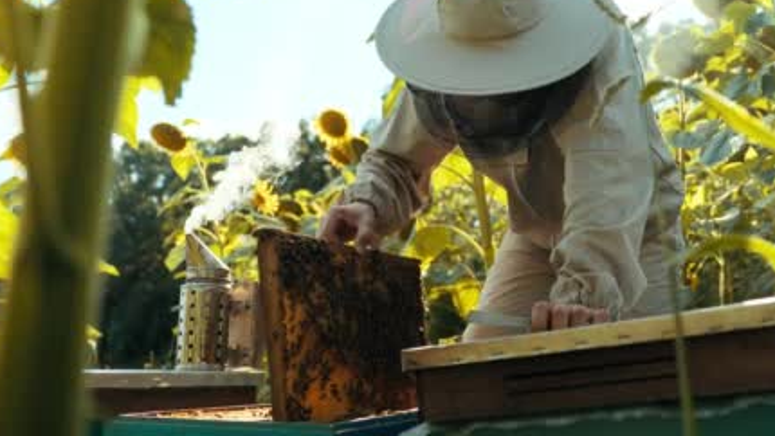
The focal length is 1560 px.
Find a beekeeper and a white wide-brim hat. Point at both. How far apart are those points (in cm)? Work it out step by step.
Beekeeper: at (525, 137), depth ≈ 281.2 cm
White wide-brim hat: at (494, 24), depth ≈ 277.5 cm
Gap in the image plane ≈ 21.0 cm
Depth gap = 281.2 - 277.5 = 3.7 cm
Distance = sqrt(gap in the image plane^2 + depth gap^2) = sqrt(21.0^2 + 3.7^2) = 21.3 cm
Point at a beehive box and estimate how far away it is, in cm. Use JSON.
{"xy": [624, 361], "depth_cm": 187.8}
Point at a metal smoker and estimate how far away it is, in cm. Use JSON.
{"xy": [202, 310], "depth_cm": 260.4}
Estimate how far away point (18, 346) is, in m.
0.998
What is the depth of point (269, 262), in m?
2.270
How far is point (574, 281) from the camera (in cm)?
247.3
